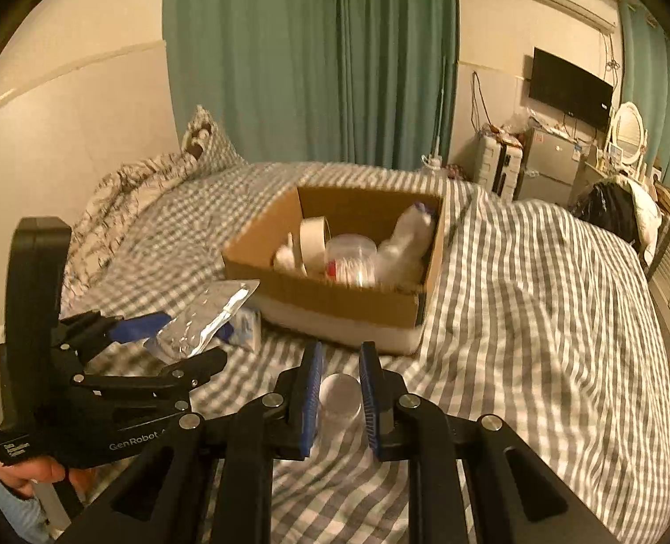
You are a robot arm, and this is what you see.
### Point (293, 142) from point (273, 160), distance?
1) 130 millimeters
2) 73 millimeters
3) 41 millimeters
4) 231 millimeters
4)

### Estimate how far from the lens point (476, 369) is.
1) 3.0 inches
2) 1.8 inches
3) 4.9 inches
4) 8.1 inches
4)

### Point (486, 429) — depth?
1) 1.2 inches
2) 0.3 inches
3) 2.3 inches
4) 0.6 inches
3)

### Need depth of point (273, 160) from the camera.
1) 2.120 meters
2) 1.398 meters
2)

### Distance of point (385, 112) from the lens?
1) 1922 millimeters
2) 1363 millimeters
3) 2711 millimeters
1)

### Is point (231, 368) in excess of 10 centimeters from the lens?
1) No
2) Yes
2)

